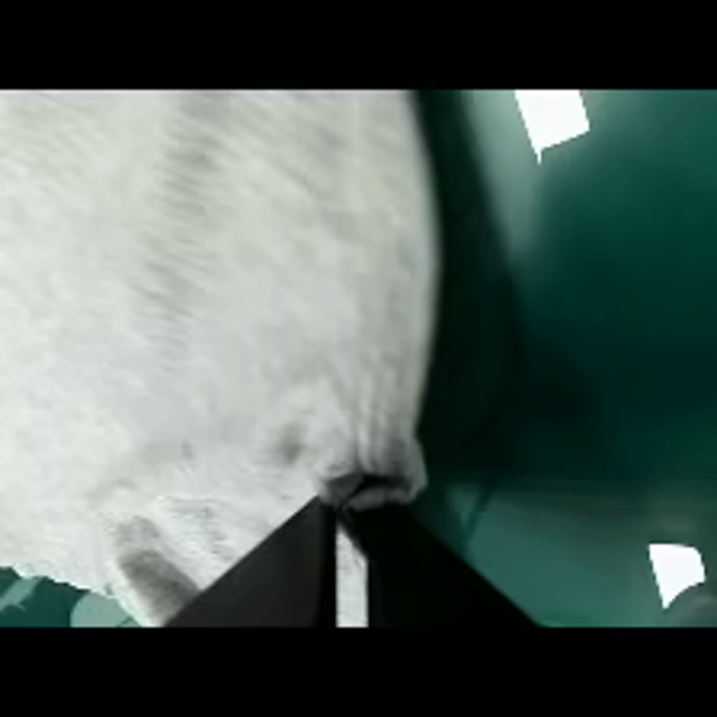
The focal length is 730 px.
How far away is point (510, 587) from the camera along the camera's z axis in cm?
16.9

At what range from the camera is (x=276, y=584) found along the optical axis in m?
0.117
